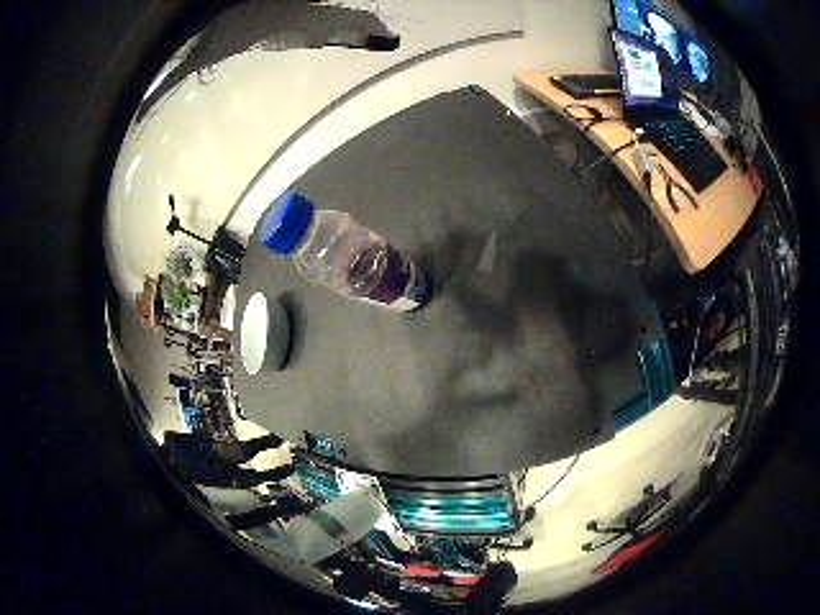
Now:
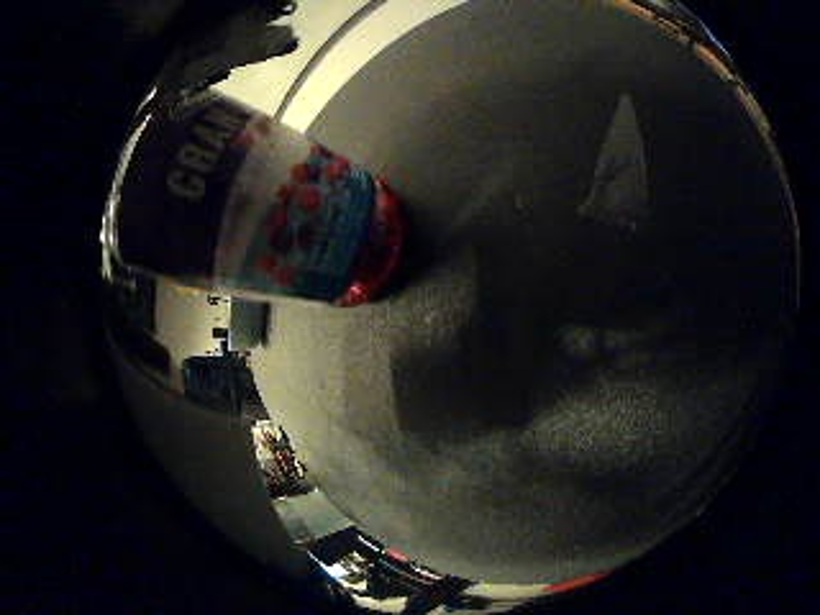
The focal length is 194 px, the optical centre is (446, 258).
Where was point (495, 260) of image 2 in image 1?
[459, 285]
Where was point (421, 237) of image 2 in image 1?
[434, 281]
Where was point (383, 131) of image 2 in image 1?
[400, 231]
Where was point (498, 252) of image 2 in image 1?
[460, 283]
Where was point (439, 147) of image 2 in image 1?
[435, 248]
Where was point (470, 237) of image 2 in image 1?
[451, 280]
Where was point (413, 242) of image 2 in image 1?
[431, 283]
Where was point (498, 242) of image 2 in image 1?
[459, 280]
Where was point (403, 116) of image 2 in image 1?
[412, 225]
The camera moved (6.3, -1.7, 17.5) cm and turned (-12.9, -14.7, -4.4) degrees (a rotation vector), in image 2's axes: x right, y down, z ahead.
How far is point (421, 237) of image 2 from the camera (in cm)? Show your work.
In image 1: (434, 281)
Lens distortion: small
Corrected for the turn = (434, 281) rotated by (12.9, 14.7, 4.4) degrees = (484, 238)
Shift in x = 484 − 421 = 63 px
Pixels from centre = 484 − 446 = 38 px
Depth = (focal length × move right − pixels from centre × move ahead) ÷ shift = (194 × 6.3 − 38 × 17.5) ÷ 63 = (1222.2 − 665) ÷ 63 = 557.2 ÷ 63 = 8.8 cm
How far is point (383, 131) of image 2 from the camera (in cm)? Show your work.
In image 1: (400, 231)
Lens distortion: too large to triangulate
Estimated depth ≈ 13.8 cm
